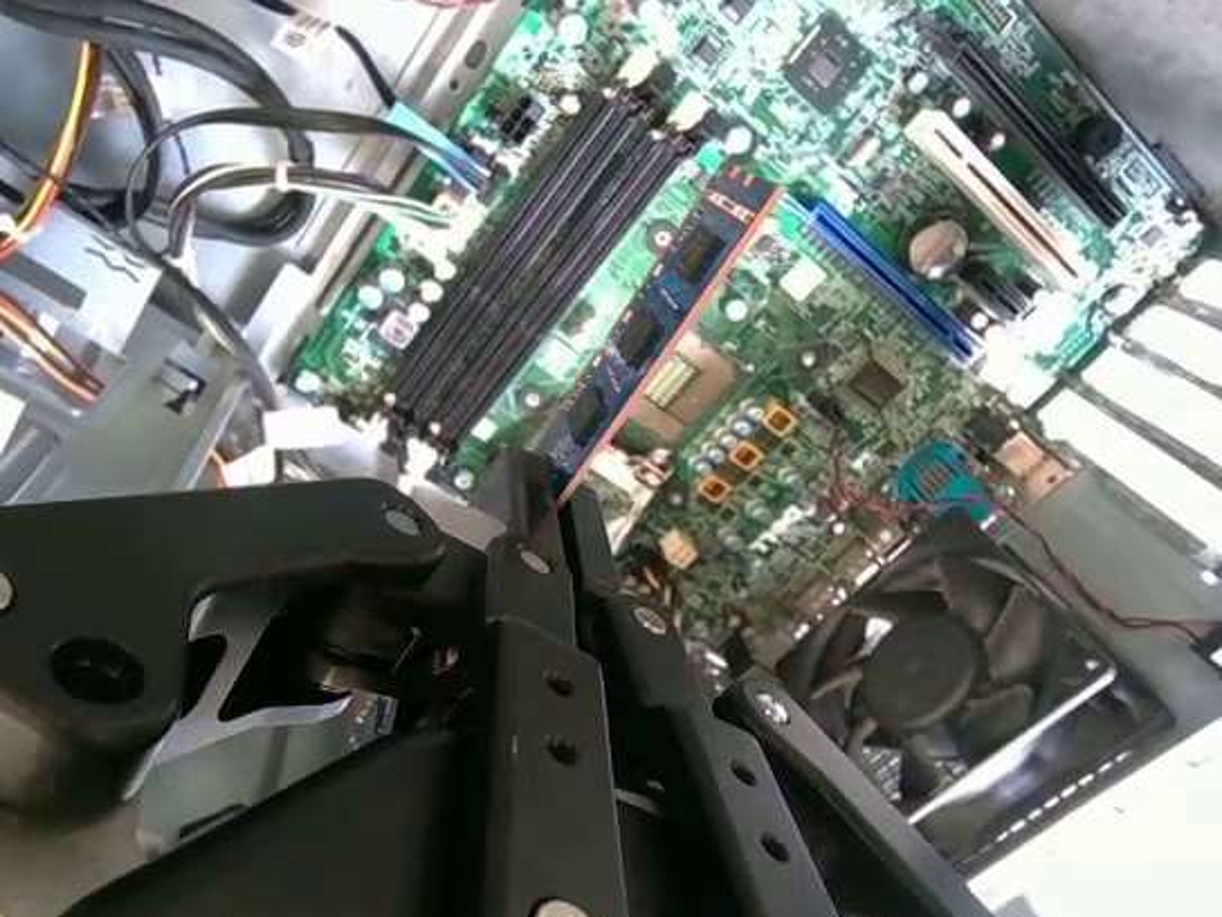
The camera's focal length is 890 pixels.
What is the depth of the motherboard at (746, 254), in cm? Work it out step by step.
Physical size ≈ 24.7 cm
Opposite edges: (486, 82), (1046, 453)
Size in pixels = √((1046 - 486)² + (453 - 82)²) = 672 px
Depth = focal length · physical size / size in pixels = 890 · 24.7 / 672 = 32.7 cm
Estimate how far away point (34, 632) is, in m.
0.07
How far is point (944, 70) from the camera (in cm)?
28.6
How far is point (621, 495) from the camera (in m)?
0.36
